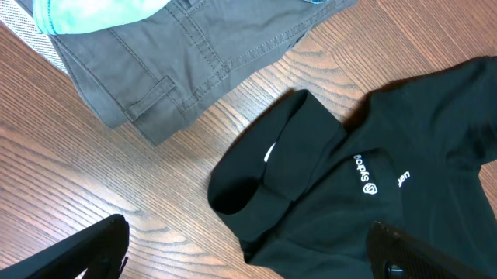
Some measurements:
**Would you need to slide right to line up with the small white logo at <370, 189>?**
yep

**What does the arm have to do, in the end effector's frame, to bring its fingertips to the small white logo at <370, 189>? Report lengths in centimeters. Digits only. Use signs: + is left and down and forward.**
[-14.9, 11.9, 18.2]

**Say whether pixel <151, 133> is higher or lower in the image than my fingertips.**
higher

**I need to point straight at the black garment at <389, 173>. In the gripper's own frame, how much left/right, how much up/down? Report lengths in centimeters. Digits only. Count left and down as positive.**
[-17.8, 10.7]

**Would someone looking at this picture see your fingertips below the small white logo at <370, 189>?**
yep

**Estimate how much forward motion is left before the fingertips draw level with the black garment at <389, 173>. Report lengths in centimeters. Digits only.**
19.8

